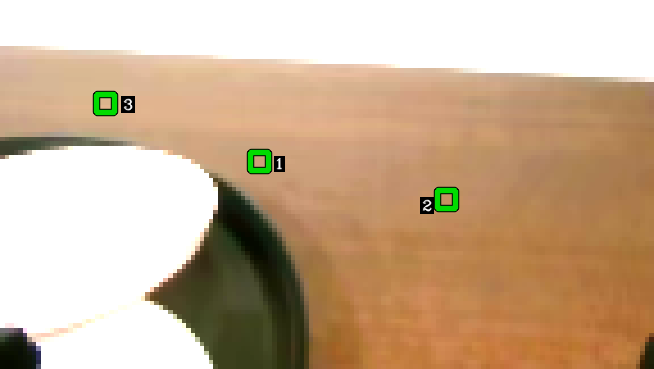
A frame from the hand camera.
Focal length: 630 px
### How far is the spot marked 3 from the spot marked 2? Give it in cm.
The 3D distance between the spot marked 3 and the spot marked 2 comes to 30.5 cm.

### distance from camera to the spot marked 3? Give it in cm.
Relative to the camera, the spot marked 3 sits at a depth of 53.9 cm.

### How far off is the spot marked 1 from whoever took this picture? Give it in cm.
The distance between the lens and the spot marked 1 is 46.6 cm.

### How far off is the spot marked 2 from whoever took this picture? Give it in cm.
From the viewpoint of this photo, the spot marked 2 is 43.1 cm away.

